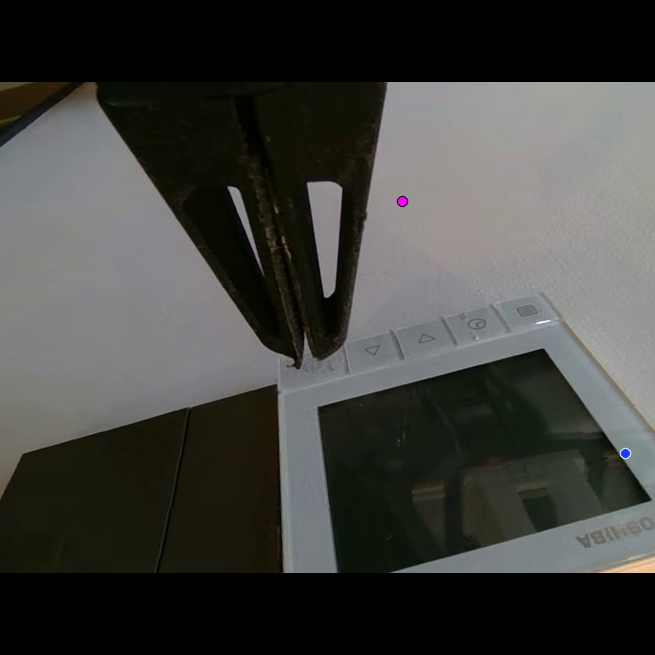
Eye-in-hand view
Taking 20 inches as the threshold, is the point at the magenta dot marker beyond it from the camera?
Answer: nope
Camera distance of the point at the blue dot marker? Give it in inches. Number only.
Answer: 4.0
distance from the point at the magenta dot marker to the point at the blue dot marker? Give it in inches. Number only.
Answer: 7.6
